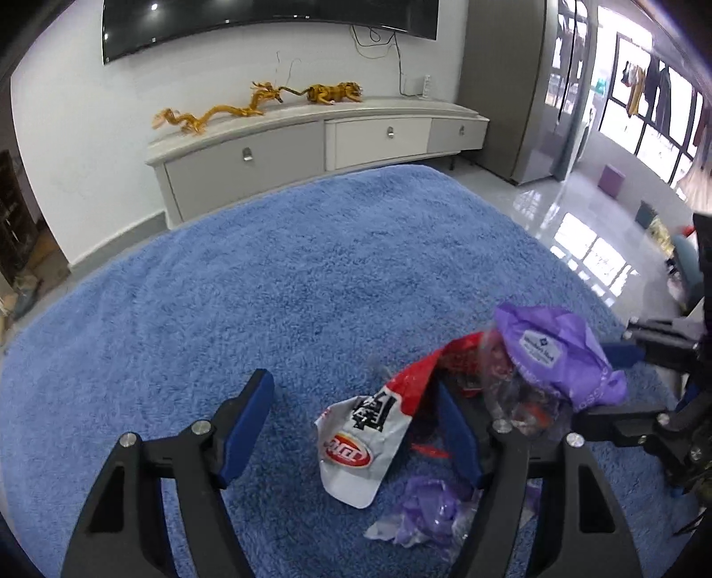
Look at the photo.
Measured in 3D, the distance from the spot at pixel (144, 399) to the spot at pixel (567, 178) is 312.3 cm.
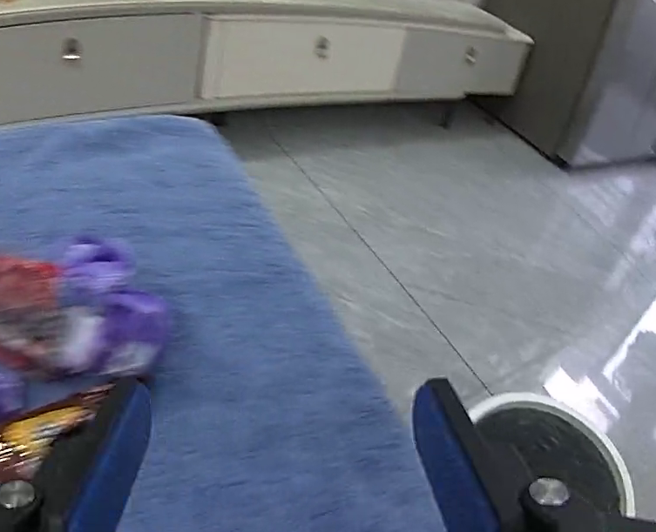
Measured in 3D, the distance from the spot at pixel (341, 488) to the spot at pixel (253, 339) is 10.3 cm.
